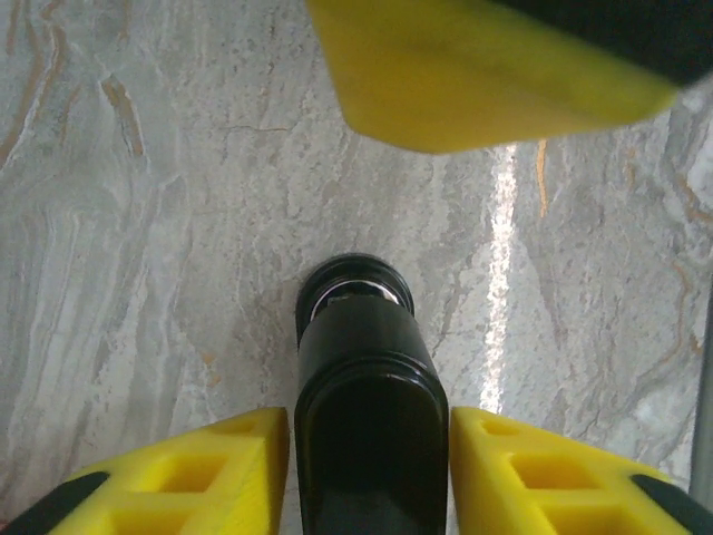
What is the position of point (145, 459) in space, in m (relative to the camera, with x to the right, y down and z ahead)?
(-0.034, 0.030, 0.067)

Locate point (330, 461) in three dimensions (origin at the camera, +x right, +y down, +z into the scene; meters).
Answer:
(-0.005, 0.033, 0.073)

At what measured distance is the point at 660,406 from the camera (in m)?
0.153

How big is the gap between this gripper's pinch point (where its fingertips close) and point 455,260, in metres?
0.069

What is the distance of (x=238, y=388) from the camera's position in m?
0.140

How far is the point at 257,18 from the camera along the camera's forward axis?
0.131 meters

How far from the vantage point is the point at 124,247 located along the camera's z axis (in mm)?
133

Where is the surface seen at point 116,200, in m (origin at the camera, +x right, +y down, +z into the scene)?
(-0.075, -0.021, 0.132)

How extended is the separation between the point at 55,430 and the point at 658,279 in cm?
20.5

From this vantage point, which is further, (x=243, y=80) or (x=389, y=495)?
(x=243, y=80)

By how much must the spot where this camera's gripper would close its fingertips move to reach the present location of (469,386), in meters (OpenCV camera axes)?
(0.035, 0.005, 0.054)

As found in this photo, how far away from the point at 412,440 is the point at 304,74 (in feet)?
0.360

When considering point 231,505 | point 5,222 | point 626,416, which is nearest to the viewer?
point 231,505

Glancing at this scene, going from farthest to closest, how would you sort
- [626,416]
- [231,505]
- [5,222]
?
[626,416] → [5,222] → [231,505]

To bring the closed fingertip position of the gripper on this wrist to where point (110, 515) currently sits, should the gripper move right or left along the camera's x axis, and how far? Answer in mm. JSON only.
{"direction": "left", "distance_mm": 34}

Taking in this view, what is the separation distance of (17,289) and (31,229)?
1.9cm

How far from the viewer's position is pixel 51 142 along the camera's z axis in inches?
5.06

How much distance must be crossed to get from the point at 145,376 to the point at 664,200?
0.181 meters

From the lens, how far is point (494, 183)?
141 mm

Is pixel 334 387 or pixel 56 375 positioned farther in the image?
pixel 56 375

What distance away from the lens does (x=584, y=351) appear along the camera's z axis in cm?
14.9

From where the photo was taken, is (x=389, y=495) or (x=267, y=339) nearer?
(x=389, y=495)

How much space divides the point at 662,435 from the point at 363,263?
4.92 inches

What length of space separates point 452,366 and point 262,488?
0.086 metres

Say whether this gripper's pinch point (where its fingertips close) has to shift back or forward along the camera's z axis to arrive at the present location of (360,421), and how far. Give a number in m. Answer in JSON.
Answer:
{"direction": "back", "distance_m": 0.021}

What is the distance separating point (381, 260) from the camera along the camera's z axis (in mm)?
140

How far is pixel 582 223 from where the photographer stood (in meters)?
0.145
